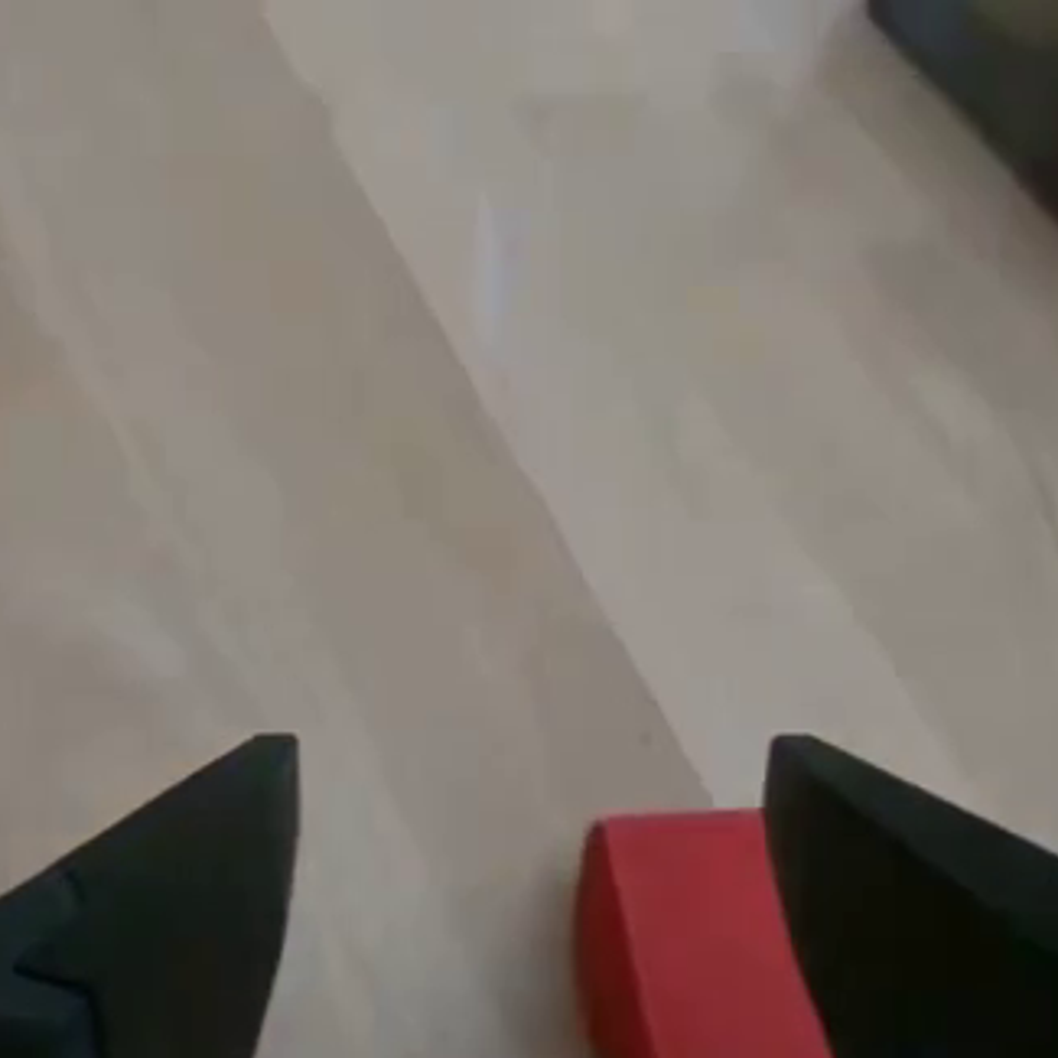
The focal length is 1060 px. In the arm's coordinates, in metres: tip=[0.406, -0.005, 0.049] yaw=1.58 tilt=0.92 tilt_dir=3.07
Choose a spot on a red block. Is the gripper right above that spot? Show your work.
Red block: at (695, 958)
Where the gripper would land: (461, 921)
Gap right in the picture ≈ 0.029 m
Gap up in the picture ≈ -0.009 m
Picture right, in the arm's axes = (cos(yaw), sin(yaw)) = (cos(1.58), sin(1.58)) = (-0.009, 1.000)
Picture up, in the arm's axes = (-sin(yaw), cos(yaw)) = (-1.000, -0.009)
Move = gap right × picture right + gap up × picture up = 0.029 × (-0.009, 1.000) + (-0.009) × (-1.000, -0.009) = (0.009, 0.029) m
Target = tip + move = (0.406, -0.005) + (0.009, 0.029) = (0.415, 0.024) m
Distance to move = √(0.009² + 0.029²) = 0.030 m
Lined up (within 0.02 m)? 0.030 ≥ 0.02, so no
